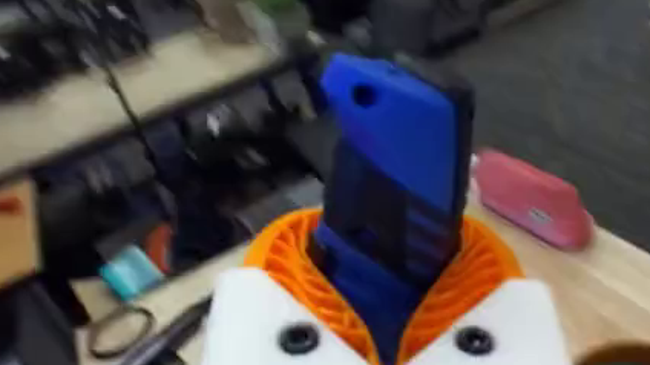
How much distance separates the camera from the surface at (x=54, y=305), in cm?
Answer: Around 170.4 cm.
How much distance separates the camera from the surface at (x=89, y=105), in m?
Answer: Somewhere near 2.429 m.
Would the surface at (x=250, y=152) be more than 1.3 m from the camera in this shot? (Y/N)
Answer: Y
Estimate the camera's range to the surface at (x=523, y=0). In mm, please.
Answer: Somewhere near 4170 mm.
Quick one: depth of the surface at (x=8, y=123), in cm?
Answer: I'd say 244.5 cm.
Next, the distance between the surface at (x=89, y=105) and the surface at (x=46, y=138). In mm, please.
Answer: About 305 mm.
